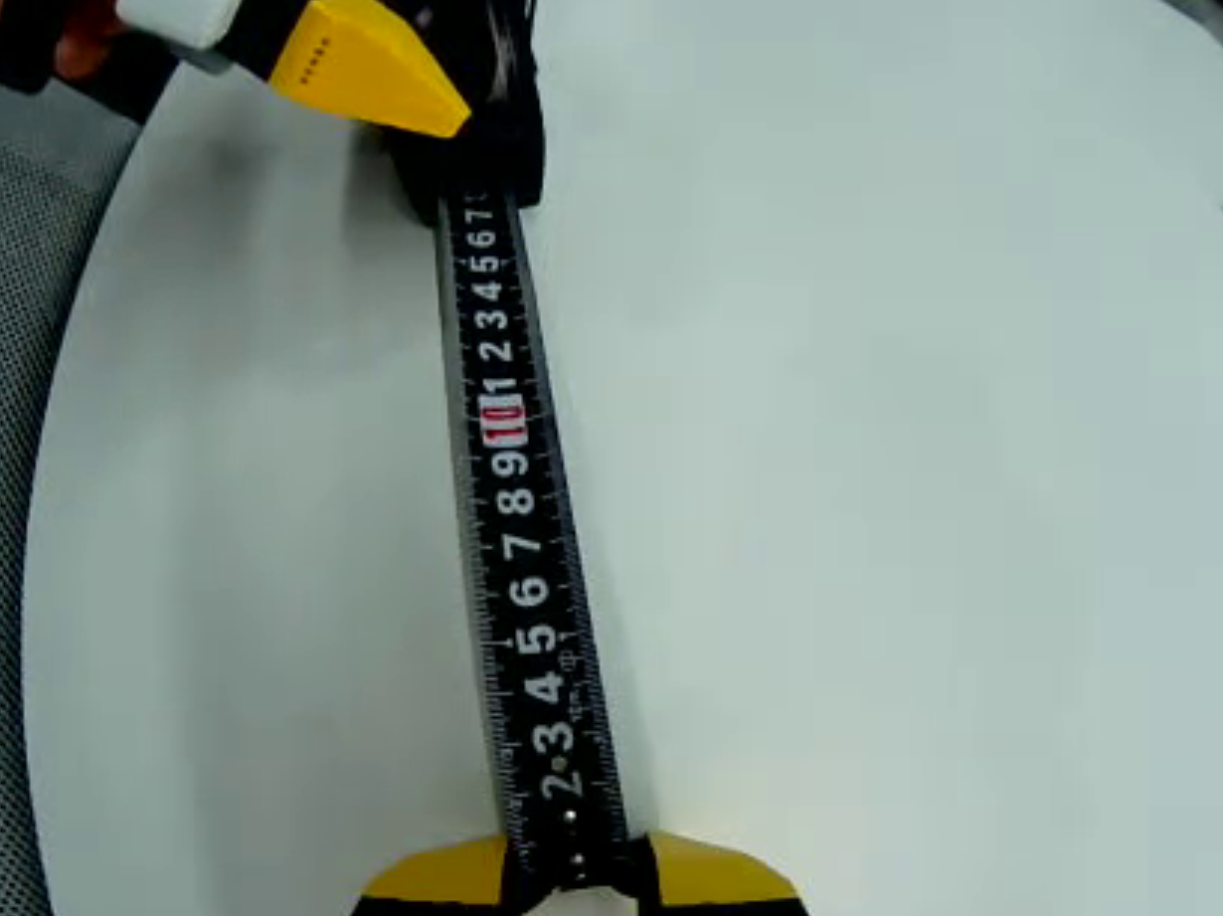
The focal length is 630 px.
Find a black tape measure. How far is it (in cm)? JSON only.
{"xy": [547, 714], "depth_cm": 11.8}
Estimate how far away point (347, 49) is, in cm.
10.3
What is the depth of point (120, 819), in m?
0.13
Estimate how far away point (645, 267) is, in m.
0.17
